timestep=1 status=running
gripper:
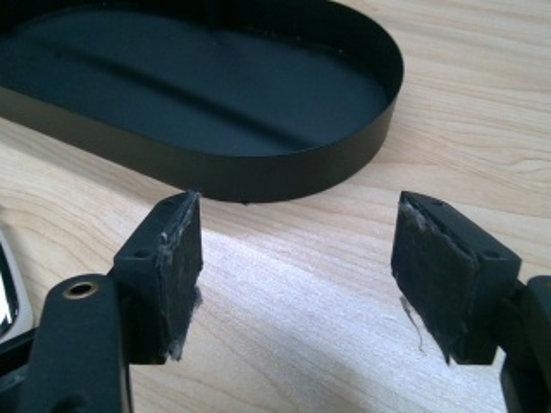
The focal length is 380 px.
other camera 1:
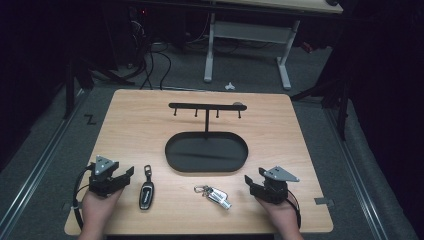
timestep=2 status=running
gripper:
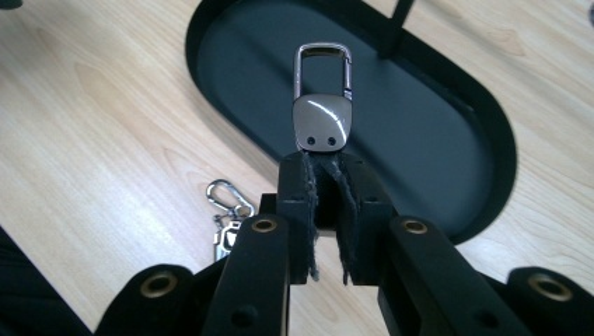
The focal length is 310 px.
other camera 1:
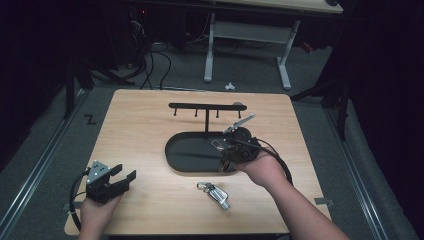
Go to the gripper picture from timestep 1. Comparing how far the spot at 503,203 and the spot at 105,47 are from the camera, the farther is the spot at 105,47.
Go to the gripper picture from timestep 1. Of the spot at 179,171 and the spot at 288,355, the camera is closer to the spot at 288,355.
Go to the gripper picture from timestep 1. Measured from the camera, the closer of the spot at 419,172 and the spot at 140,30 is the spot at 419,172.
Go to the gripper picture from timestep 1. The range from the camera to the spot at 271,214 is 6.7 inches.
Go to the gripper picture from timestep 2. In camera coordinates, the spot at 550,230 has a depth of 9.6 inches.
